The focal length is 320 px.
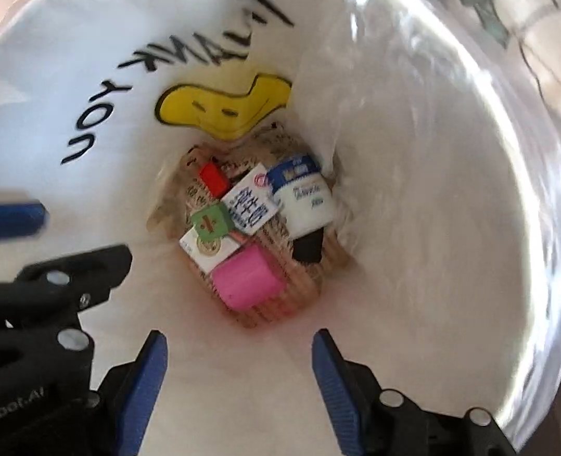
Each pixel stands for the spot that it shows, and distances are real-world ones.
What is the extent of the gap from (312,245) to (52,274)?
26.5cm

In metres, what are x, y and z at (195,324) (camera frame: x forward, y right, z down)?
(0.277, -0.078, 0.088)

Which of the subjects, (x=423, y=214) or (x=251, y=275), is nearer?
(x=423, y=214)

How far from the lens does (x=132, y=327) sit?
221mm

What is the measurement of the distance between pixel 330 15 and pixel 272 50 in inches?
1.96

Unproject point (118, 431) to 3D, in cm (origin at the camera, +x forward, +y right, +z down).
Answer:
(5.7, -3.7, 4.8)

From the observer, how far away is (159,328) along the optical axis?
24.1 centimetres

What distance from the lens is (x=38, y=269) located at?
7.2cm

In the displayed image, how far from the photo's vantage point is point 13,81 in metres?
0.091

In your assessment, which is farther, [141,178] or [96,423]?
[141,178]

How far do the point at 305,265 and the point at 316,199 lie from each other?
0.089 m

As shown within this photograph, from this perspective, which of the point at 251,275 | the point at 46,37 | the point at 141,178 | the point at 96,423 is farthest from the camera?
the point at 251,275

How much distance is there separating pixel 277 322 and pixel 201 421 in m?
0.151

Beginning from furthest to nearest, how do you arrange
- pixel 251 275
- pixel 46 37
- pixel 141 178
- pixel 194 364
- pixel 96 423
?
pixel 251 275, pixel 141 178, pixel 194 364, pixel 46 37, pixel 96 423

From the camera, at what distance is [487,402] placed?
0.228 feet

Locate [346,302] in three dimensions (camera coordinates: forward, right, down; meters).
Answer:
(0.246, 0.054, 0.058)

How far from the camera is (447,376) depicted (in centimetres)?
9.5

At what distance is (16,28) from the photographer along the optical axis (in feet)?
0.228

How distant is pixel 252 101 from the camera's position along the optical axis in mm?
191

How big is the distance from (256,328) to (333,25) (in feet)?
0.937

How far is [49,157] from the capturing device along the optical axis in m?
0.149

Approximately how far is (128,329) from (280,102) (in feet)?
0.642

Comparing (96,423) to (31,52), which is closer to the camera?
(96,423)
